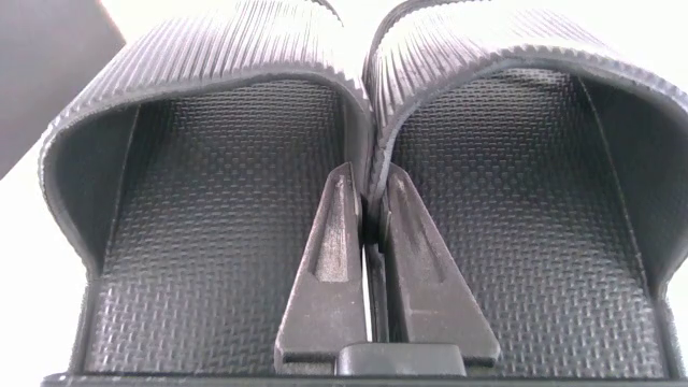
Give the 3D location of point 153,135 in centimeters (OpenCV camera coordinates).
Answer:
(-8.5, -2.5, 15.8)

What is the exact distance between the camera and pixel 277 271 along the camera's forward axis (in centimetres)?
13.9

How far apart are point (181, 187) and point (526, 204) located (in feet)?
0.488

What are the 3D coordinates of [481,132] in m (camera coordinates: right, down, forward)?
(0.065, -0.027, 0.162)

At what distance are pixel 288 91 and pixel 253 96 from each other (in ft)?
0.056

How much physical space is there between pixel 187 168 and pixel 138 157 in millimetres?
23

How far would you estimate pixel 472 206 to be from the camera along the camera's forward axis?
0.149 metres

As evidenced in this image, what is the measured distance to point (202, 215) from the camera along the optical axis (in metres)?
0.147

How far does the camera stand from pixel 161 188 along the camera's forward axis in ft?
0.496

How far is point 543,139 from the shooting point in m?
0.161

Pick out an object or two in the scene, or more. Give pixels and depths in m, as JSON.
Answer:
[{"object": "black slippers", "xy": [215, 247], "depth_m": 0.142}]

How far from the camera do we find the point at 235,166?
15.5cm

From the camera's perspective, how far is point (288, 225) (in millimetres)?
145

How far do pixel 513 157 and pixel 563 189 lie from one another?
0.025m

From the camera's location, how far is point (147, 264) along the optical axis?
0.138 metres
